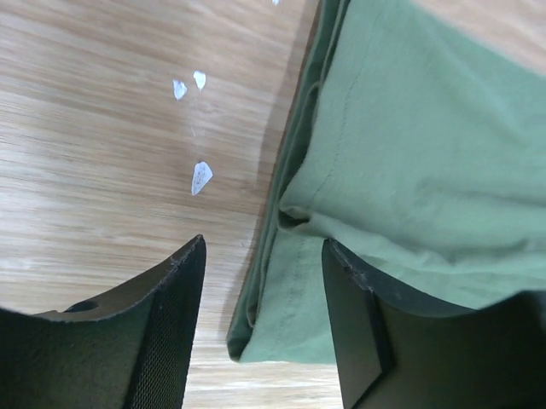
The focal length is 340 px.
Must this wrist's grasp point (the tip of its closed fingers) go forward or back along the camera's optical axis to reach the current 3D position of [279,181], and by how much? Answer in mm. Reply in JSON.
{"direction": "forward", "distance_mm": 25}

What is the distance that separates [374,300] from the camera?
0.083 meters

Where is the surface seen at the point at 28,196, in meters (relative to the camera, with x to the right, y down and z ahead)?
(-0.104, -0.004, 0.141)

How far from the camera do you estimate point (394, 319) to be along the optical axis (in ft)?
0.224

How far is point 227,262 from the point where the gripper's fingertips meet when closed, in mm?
37

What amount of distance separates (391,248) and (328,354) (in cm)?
7.9

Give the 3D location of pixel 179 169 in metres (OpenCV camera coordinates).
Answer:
(-0.045, -0.017, 0.158)

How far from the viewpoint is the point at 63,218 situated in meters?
0.147

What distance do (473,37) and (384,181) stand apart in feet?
0.327

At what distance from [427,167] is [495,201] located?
64 millimetres

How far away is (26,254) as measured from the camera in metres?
0.146

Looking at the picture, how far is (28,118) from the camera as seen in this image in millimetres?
134

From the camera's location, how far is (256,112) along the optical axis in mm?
163

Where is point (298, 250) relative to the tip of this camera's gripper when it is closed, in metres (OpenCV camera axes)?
(0.016, 0.005, 0.030)

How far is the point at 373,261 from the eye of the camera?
0.625ft

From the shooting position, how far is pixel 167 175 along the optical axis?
0.515 feet

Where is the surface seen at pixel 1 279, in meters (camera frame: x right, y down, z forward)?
(-0.119, 0.032, 0.145)

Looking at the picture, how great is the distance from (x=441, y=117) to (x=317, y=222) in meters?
0.103

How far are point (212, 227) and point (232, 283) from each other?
3.4cm

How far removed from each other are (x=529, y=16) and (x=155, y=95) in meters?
0.225

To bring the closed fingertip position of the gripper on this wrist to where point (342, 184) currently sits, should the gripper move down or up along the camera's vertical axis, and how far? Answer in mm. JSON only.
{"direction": "up", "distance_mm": 30}

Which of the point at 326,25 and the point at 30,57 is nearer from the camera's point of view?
the point at 30,57

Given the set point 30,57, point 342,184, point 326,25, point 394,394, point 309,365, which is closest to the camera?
point 394,394

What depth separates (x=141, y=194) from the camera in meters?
0.155

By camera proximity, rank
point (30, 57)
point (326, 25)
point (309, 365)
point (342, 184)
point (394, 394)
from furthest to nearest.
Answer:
point (309, 365), point (342, 184), point (326, 25), point (30, 57), point (394, 394)

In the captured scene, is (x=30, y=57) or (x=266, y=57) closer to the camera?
(x=30, y=57)

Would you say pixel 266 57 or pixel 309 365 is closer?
pixel 266 57
